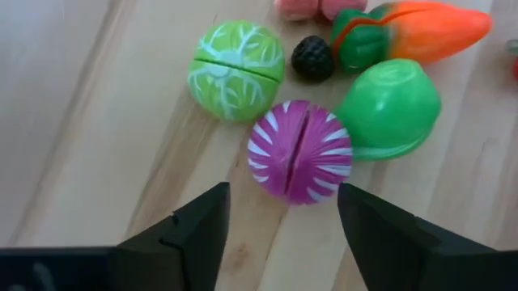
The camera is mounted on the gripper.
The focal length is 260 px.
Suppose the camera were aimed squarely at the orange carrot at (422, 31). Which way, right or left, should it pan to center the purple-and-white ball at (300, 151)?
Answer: Left.
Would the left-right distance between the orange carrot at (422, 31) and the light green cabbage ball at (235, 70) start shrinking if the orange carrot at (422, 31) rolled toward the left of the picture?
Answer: Yes.
